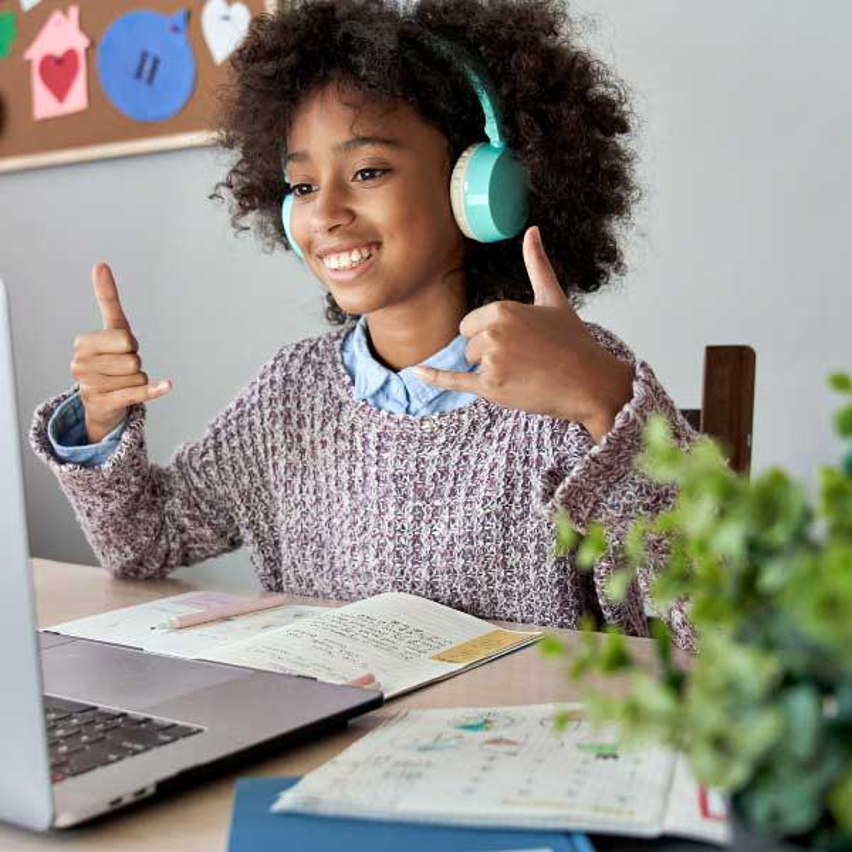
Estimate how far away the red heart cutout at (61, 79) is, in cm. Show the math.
Edges: (61, 54), (61, 102)
True size across the view ≈ 8.7 cm
Apparent size = 102 - 54 = 48 px
Focal length ≈ 1170 px
Depth = focal length * true size / apparent size = 1170 * 8.7 / 48 = 212.1 cm
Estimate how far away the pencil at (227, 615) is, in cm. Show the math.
Edges: (166, 624), (289, 600)
True size across the view ≈ 9.8 cm
Apparent size = sqrt((289 - 166)^2 + (624 - 600)^2) = 125 px
Depth = focal length * true size / apparent size = 1170 * 9.8 / 125 = 91.7 cm
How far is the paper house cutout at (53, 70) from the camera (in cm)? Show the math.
Edges: (55, 10), (69, 115)
True size across the view ≈ 18.9 cm
Apparent size = sqrt((69 - 55)^2 + (115 - 10)^2) = 106 px
Depth = focal length * true size / apparent size = 1170 * 18.9 / 106 = 208.6 cm
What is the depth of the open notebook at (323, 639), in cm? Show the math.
Edges: (47, 630), (540, 633)
True size across the view ≈ 34.3 cm
Apparent size = sqrt((540 - 47)^2 + (633 - 630)^2) = 493 px
Depth = focal length * true size / apparent size = 1170 * 34.3 / 493 = 81.4 cm
